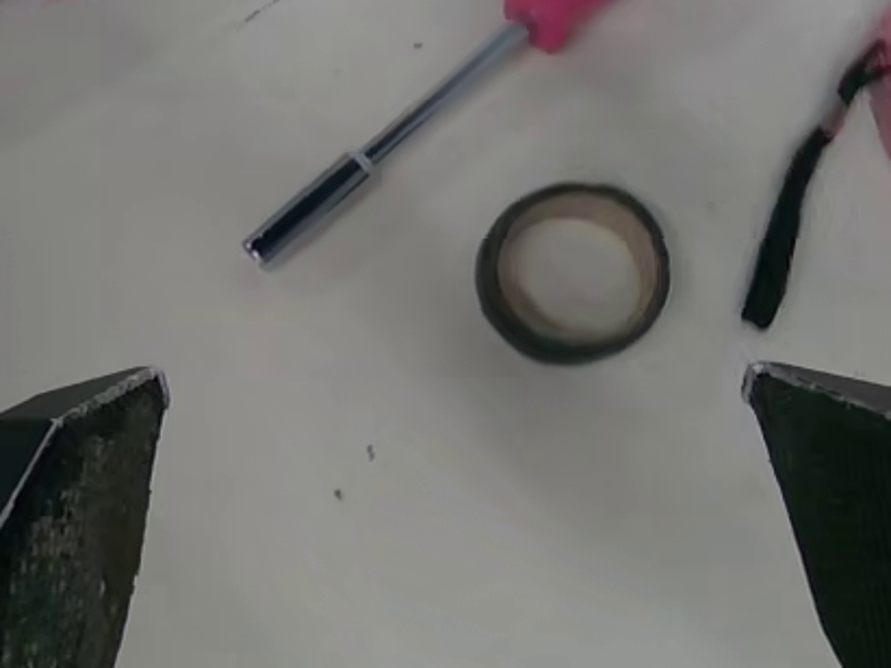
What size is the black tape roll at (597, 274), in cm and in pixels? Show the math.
Physical span ≈ 4.6 cm
Edge pixels: (475, 274), (668, 274)
Span in pixels = 668 - 475 = 193 px
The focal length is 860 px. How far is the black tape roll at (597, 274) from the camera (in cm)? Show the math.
Depth = focal length * physical span / span in pixels = 860 * 4.6 / 193 = 20.5 cm
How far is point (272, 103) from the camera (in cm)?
21.5
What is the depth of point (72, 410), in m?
0.076
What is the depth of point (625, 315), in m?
0.203
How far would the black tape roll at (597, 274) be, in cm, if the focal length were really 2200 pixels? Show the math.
Depth = focal length * physical span / span in pixels = 2200 * 4.6 / 193 = 52.4 cm
